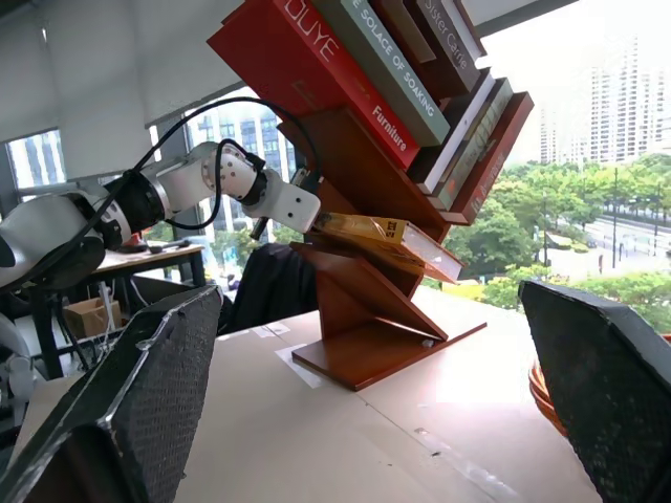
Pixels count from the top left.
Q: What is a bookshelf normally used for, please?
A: Storing and displaying books
Q: Between the spot at (626, 329) and the book at (363, 228), how far is it?
A: Just about 0.37m.
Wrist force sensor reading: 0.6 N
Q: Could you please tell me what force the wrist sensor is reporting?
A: The wrist force sensor is reporting 0.6 N.
Q: The book at (363, 228) is how far from the camera?
A: It's 0.44m away.
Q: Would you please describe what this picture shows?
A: Between two dark gripper fingers, a white robot arm reaches towards a slanted reddish-brown stand filled with books on a pale tabletop, with city greenery outside the windows.
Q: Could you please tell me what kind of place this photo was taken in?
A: It was taken indoors, in a room with large windows looking out on trees and tall buildings.
